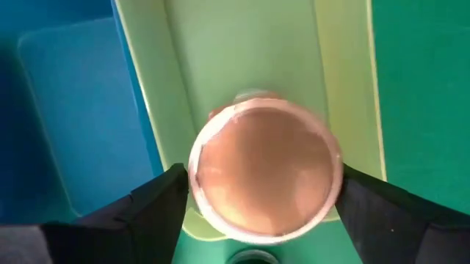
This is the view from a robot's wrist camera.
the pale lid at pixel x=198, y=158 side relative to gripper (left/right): left
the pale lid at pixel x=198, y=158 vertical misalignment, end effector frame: 13 mm up
